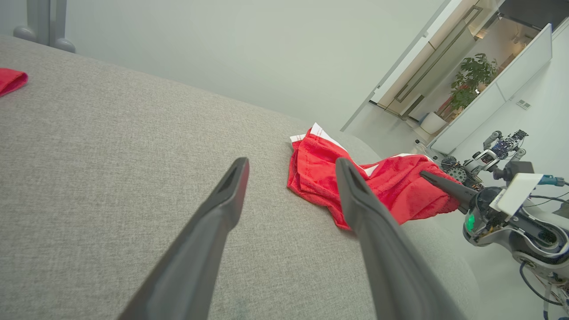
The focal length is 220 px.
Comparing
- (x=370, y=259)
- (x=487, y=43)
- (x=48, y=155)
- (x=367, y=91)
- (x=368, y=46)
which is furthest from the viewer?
(x=487, y=43)

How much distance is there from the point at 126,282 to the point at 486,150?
131.95 inches

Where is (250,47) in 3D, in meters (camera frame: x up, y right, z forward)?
(0.293, -0.095, 0.603)

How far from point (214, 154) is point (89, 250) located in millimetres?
136

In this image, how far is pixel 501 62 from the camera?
349.3 centimetres

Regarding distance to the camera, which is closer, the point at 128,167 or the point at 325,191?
the point at 128,167

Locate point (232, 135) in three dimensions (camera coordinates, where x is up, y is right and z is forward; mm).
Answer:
(23, -69, 292)

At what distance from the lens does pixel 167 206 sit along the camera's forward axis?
0.172 m

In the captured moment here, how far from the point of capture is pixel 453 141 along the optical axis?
10.449ft

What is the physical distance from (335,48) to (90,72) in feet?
2.094

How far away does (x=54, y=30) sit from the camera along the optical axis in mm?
433

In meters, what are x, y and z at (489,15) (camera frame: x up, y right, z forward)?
(2.212, 3.324, 3.299)

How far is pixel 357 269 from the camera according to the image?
23.9 centimetres

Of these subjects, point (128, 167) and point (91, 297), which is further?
point (128, 167)

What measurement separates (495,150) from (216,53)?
326.3 cm

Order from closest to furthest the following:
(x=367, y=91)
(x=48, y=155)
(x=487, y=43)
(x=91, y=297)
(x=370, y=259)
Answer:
(x=370, y=259)
(x=91, y=297)
(x=48, y=155)
(x=367, y=91)
(x=487, y=43)

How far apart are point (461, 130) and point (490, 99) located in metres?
0.534

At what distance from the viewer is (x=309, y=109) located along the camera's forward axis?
823 millimetres

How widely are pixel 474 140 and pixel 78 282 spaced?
4.182 metres

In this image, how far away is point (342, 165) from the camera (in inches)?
3.79

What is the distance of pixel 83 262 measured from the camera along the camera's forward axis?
122 millimetres

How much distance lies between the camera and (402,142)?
303.6 centimetres

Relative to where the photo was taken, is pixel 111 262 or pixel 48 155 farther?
pixel 48 155
